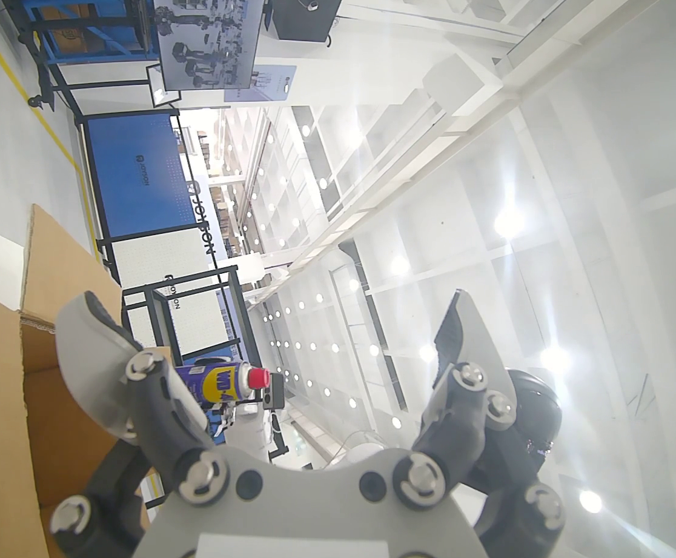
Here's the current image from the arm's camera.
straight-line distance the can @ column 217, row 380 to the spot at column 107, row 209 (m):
3.5
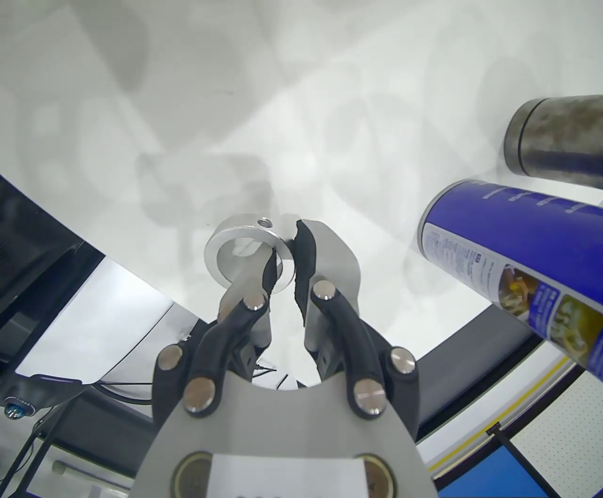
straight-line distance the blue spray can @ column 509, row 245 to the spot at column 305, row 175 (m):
0.1
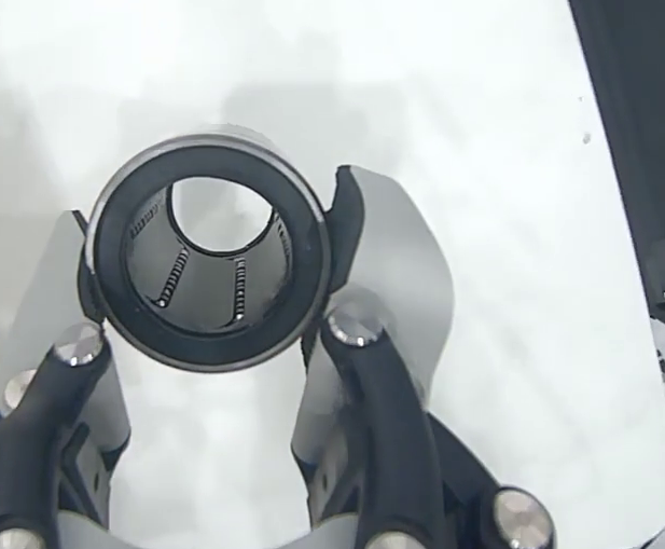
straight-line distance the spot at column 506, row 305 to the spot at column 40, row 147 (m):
0.2
